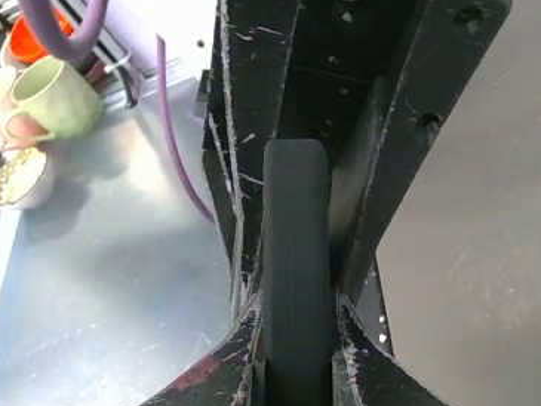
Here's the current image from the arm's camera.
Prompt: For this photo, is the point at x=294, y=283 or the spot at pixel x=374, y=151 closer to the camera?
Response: the point at x=294, y=283

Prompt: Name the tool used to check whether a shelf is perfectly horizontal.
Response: A spirit level

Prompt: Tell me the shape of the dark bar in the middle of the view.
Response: A long rectangle with rounded corners

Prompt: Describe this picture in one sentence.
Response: A scuffed black gripper with a dark bar in the middle is seen above a shiny grey metal surface, with colourful cups and a bowl at the upper left.

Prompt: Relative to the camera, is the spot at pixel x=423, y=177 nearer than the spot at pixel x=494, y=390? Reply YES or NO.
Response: NO

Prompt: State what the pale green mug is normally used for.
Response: It is normally used for holding drinks such as tea or coffee.

